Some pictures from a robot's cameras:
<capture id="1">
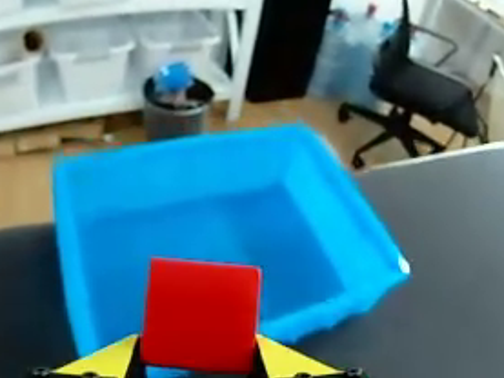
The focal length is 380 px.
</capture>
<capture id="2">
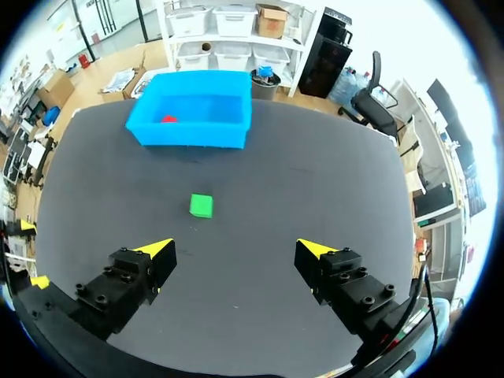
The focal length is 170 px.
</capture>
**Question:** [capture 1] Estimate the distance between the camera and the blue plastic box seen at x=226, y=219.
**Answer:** ~348 millimetres

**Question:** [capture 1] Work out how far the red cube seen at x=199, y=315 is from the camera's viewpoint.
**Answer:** ~116 millimetres

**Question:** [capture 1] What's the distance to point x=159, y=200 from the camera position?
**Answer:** ~332 millimetres

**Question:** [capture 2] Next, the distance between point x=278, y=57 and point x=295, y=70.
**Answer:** ~193 millimetres

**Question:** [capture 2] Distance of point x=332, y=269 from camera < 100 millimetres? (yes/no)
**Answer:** yes

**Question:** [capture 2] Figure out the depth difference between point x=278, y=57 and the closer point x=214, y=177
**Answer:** ~825 millimetres

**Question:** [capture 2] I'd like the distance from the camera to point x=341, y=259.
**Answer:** ~70 millimetres

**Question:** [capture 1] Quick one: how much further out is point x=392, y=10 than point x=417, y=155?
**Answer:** ~423 millimetres

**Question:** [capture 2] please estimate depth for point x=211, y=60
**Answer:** ~1135 millimetres

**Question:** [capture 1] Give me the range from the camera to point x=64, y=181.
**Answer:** ~254 millimetres

